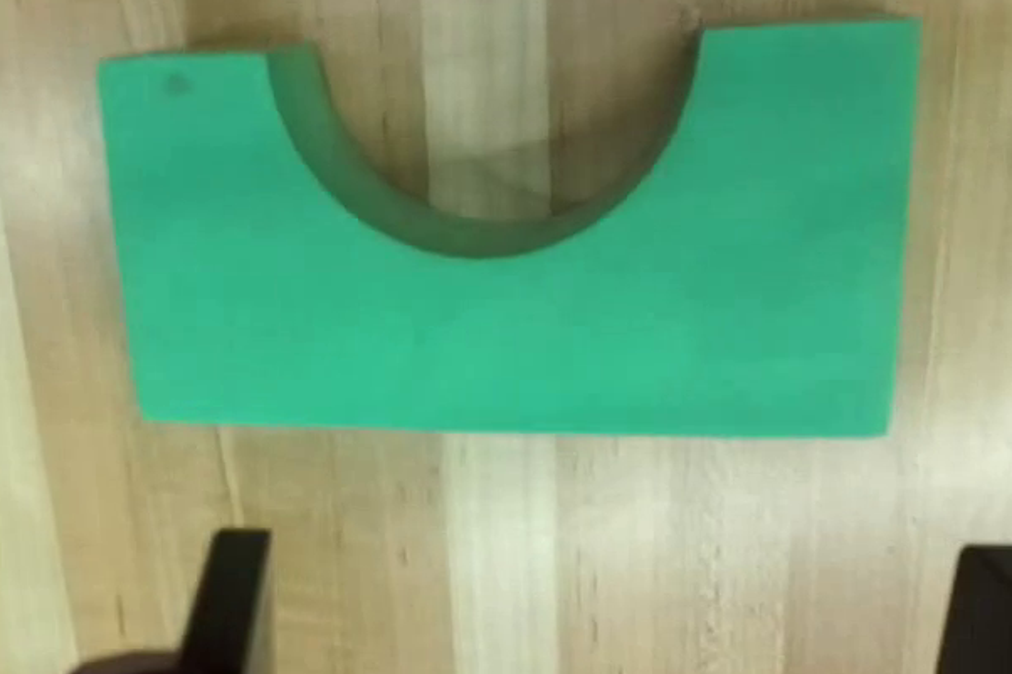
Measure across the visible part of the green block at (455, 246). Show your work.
Physical size ≈ 15.0 cm
Edge pixels: (120, 262), (905, 226)
Apparent size = √((905 - 120)² + (262 - 226)²) = 786 px
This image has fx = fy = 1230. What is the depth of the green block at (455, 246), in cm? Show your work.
Depth = focal length × physical size / apparent size = 1230 × 15.0 / 786 = 23.5 cm
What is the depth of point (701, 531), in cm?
28.5
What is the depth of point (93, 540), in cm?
32.6
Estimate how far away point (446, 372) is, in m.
0.246
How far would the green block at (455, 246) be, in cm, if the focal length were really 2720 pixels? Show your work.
Depth = focal length × physical size / apparent size = 2720 × 15.0 / 786 = 51.9 cm
